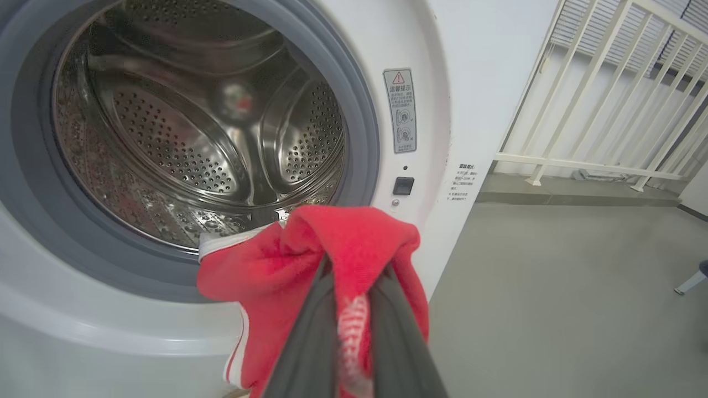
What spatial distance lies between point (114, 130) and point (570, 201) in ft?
7.103

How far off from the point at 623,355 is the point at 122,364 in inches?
47.70

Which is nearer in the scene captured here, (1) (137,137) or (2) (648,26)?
(1) (137,137)

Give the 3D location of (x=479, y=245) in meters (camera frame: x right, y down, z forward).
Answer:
(0.513, 0.132, 1.139)

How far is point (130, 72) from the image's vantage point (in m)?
0.464

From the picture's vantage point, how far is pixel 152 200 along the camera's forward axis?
1.740ft

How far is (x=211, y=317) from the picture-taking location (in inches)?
13.52

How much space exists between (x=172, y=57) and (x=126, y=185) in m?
0.255

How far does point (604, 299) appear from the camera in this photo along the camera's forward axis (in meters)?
0.981

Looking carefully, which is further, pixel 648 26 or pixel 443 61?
pixel 648 26

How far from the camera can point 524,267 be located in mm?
1059

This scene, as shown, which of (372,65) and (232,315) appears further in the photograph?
(232,315)

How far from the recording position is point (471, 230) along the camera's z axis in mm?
1229

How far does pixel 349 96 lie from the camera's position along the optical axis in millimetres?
242

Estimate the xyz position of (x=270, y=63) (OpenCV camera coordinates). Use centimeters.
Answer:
(-17.0, -29.0, 50.4)

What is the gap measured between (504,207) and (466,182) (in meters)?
1.382

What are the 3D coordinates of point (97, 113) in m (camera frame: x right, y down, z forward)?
(-0.490, -0.190, 0.470)

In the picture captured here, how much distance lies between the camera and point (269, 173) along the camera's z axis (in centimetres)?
64.6

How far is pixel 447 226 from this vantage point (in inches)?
13.66

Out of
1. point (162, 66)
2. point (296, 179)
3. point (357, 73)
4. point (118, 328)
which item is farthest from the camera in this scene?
point (296, 179)

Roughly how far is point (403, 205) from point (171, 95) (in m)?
0.505

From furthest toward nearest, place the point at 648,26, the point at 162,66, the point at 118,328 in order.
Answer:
the point at 648,26 > the point at 162,66 > the point at 118,328

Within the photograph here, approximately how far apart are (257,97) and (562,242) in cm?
145.3
